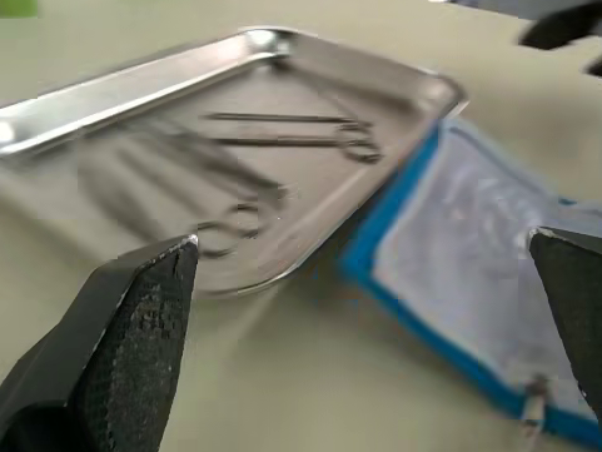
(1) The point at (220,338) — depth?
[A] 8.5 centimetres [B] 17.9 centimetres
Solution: B
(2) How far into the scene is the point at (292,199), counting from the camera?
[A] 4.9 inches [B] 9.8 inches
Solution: B
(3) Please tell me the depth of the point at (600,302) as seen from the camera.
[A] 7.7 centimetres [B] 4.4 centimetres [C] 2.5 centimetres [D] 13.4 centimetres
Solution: A
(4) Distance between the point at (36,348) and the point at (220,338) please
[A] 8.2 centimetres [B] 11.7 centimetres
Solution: B
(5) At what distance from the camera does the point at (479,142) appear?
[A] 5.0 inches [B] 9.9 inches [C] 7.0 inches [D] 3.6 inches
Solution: B
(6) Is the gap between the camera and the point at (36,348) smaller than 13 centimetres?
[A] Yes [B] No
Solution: A
